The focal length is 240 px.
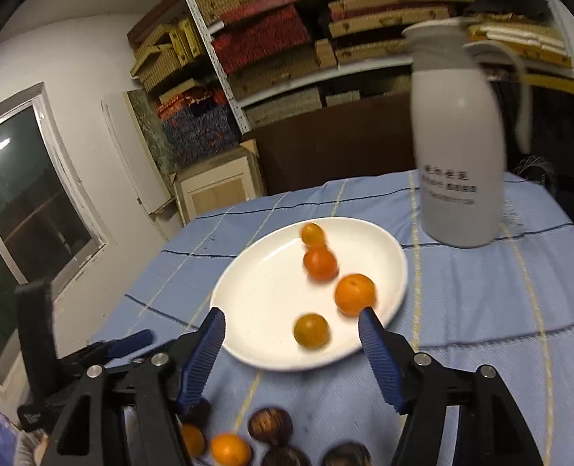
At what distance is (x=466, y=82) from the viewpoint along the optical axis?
176 millimetres

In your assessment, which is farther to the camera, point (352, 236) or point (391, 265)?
point (352, 236)

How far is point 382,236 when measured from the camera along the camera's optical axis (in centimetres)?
30.8

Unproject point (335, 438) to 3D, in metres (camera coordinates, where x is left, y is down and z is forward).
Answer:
(-0.041, 0.176, 0.151)

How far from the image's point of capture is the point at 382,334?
0.091 m

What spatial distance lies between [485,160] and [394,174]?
1.015 ft

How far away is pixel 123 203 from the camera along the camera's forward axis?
46.95 inches

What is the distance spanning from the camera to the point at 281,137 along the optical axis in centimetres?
110.2

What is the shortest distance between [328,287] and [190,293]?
0.254 m

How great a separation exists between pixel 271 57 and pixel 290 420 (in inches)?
47.16

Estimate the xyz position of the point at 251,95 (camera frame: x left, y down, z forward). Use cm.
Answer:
(17.4, -67.4, 105.2)

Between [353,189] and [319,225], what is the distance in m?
0.180

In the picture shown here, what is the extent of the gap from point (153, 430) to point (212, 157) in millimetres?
1363

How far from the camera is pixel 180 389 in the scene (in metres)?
0.062

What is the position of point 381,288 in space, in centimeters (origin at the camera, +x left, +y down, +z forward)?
(-11.0, 6.4, 26.5)

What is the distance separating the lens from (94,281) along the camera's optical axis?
3.332 ft

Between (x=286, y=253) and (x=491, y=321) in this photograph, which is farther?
(x=286, y=253)

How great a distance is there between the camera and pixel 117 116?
1077 mm

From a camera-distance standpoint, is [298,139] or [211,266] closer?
[211,266]

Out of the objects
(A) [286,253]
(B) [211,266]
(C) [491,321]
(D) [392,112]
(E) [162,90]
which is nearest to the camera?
(C) [491,321]

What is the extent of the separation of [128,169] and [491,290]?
1614 mm

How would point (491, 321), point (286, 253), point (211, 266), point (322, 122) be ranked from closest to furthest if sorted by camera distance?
point (491, 321) → point (286, 253) → point (211, 266) → point (322, 122)

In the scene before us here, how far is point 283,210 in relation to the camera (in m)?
0.552
